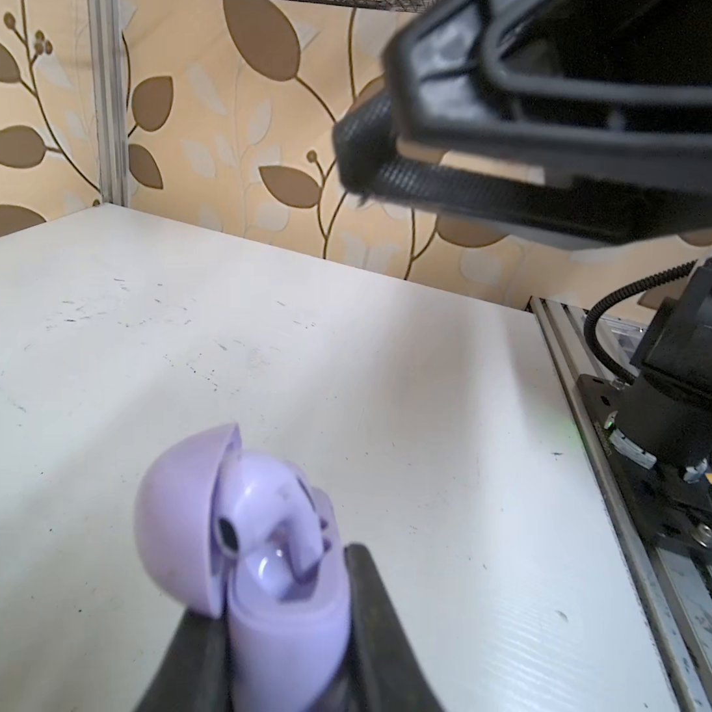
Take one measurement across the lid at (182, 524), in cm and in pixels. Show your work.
Physical span ≈ 2.9 cm
Edges: (175, 598), (192, 435)
Apparent span = √((192 − 175)² + (598 − 435)²) = 164 px
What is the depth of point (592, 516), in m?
0.31
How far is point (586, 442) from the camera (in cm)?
38.2
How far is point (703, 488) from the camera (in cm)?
33.9
